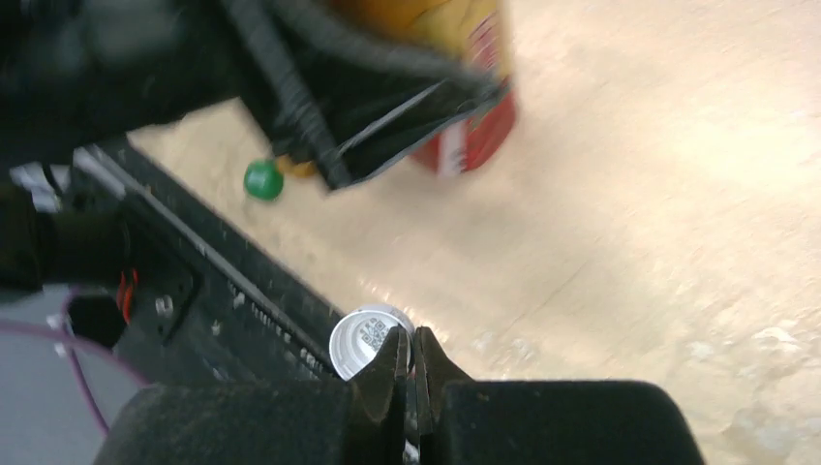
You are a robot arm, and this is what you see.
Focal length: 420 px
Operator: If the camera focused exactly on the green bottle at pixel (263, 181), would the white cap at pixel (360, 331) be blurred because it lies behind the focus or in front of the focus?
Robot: In front of the focus.
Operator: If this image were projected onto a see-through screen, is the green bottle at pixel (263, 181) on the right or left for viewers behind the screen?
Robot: Right.
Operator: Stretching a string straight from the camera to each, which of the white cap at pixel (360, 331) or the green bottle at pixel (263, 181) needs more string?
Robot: The green bottle.
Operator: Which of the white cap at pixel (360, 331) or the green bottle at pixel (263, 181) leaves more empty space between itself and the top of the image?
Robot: The white cap.
